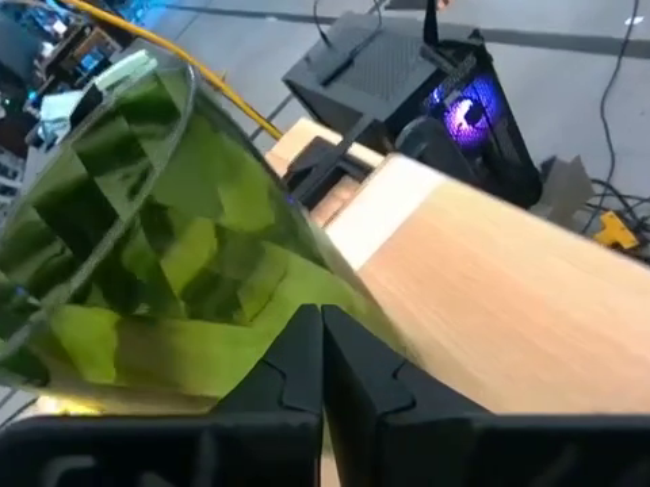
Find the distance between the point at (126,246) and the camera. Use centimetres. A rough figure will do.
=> 9 centimetres
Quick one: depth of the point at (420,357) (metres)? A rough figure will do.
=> 0.21 metres
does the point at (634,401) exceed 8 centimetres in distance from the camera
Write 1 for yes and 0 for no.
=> 1
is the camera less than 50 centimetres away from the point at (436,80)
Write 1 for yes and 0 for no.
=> 0
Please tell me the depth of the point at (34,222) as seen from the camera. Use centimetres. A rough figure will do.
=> 13 centimetres
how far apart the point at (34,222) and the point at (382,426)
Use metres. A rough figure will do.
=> 0.13 metres
